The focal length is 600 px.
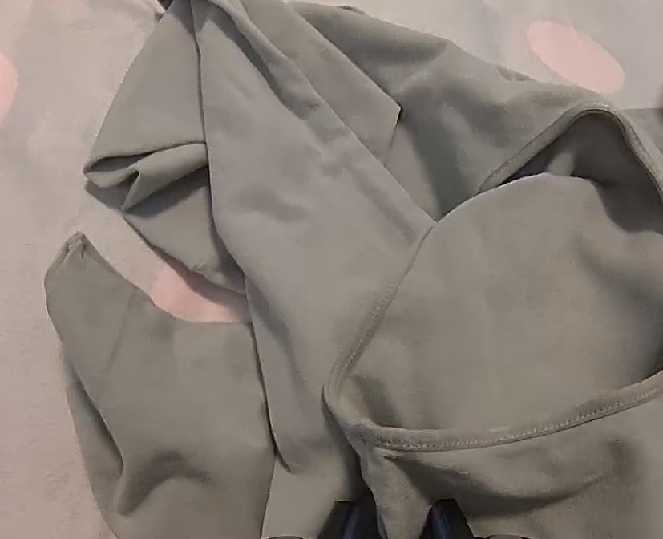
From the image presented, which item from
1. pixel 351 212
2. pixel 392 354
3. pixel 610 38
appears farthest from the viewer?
pixel 610 38

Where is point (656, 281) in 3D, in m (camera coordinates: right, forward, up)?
(0.094, 0.157, -0.001)

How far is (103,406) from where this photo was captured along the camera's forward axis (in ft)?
0.544

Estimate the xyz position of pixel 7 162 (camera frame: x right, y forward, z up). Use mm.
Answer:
(-134, 219, 49)

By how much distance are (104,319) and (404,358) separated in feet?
0.312

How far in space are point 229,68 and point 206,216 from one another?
5.9 centimetres

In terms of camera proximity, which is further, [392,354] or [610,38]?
[610,38]

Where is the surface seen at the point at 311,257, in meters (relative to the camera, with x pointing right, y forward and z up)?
(-0.006, 0.190, 0.004)

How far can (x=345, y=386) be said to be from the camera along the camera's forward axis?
157mm

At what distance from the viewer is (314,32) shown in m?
0.230

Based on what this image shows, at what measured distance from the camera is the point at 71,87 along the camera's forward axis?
0.796ft

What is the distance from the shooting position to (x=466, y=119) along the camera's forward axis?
0.213m

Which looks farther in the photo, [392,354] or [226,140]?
[226,140]

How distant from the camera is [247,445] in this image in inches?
6.71

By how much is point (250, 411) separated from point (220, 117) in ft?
0.342

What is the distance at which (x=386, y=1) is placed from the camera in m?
0.317

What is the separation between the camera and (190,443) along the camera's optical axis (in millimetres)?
165

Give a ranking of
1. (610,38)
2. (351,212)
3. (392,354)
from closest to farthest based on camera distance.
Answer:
(392,354), (351,212), (610,38)

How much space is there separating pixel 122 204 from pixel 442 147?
122 millimetres

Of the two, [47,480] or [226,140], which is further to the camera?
[226,140]

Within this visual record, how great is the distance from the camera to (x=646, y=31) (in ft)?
1.294

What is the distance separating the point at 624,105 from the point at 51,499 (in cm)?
35.5

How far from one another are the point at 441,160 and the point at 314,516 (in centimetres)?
13.3
